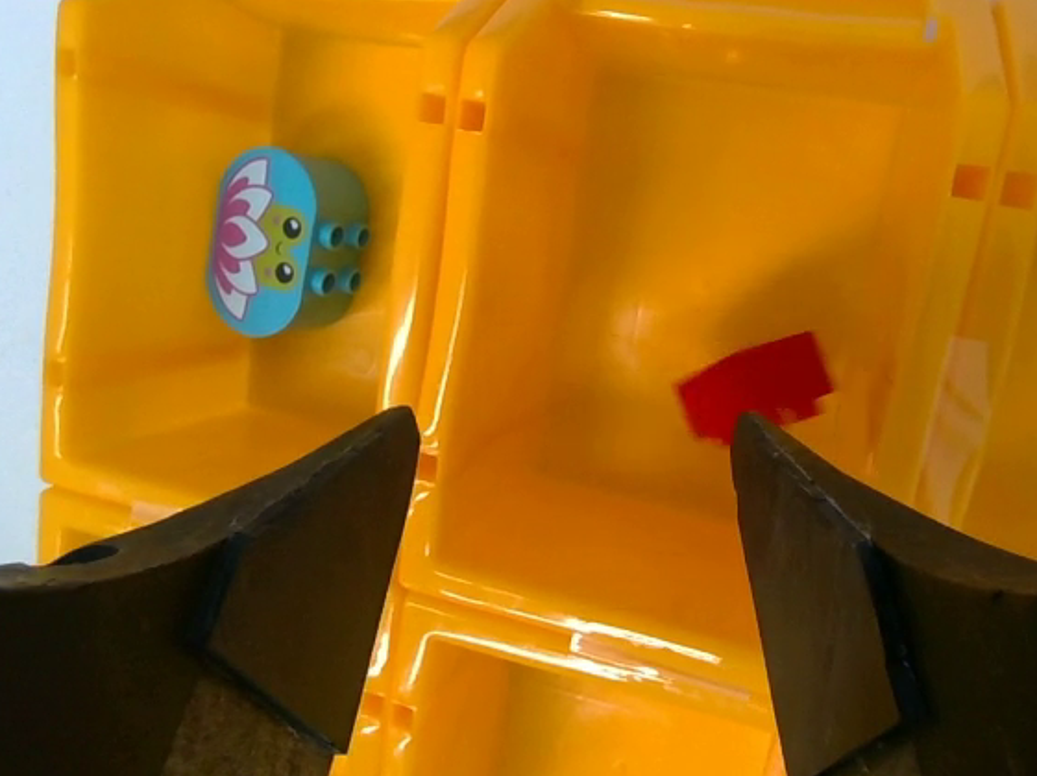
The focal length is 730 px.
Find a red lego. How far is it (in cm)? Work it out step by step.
Location: (753, 387)
Endpoints: (685, 413), (825, 367)
Span in the image = √((825 - 685)² + (413 - 367)²) = 147 px
Real span ≈ 4.3 cm
Depth = focal length × real span / span in the image = 730 × 4.3 / 147 = 21.4 cm
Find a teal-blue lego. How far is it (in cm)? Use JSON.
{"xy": [283, 242], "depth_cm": 23.4}
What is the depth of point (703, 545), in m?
0.214
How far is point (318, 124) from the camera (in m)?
0.258
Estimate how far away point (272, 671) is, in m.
0.087
